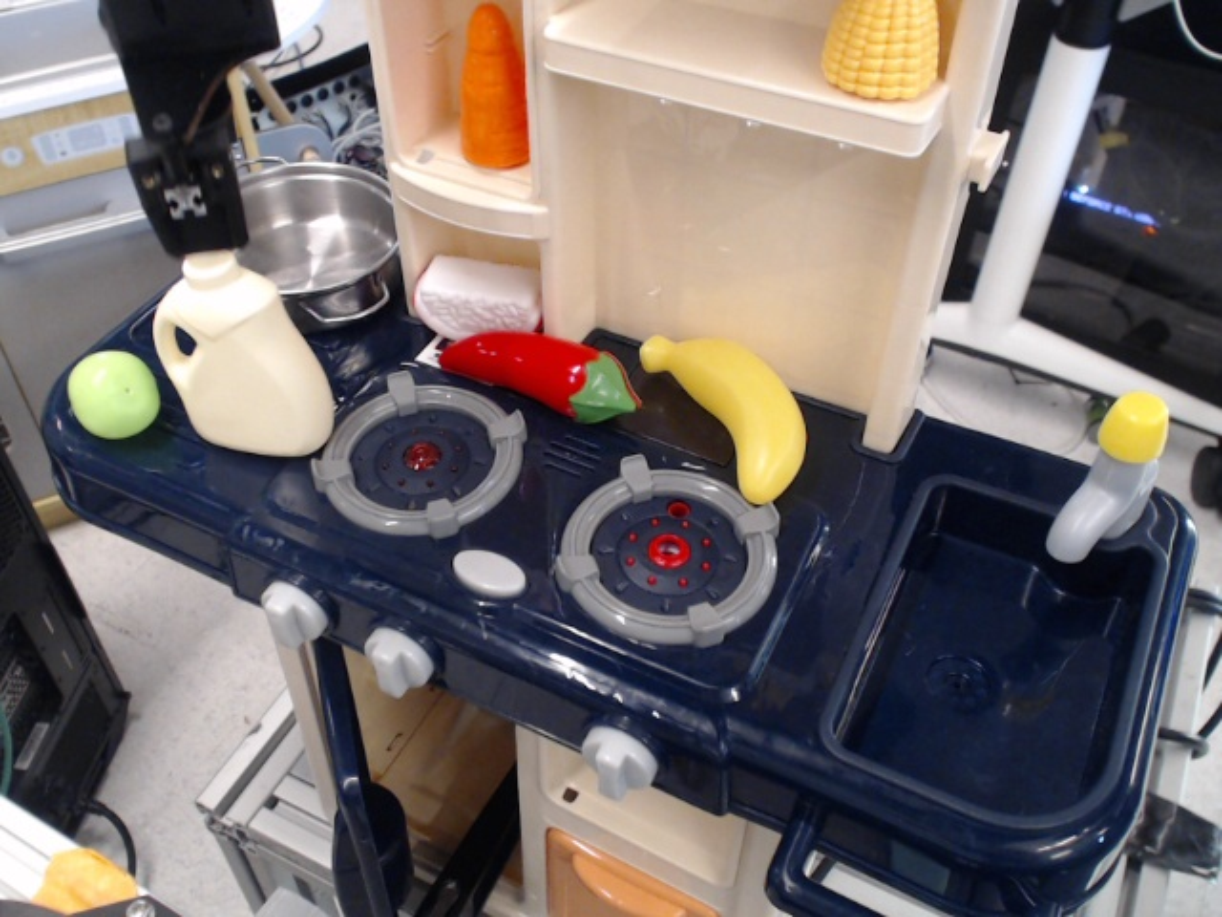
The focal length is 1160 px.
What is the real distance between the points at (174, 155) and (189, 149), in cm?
0.9
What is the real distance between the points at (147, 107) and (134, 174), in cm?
2.2
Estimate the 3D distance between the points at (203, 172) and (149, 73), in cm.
3.1
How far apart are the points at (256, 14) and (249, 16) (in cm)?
0.2
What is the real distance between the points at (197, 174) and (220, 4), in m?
0.049
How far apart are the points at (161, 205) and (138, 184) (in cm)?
1.0
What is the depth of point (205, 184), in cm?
35.5
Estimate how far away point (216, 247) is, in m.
0.387
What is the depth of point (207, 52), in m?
0.349
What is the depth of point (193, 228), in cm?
37.8
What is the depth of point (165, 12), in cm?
33.5
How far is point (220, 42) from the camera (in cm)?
34.7
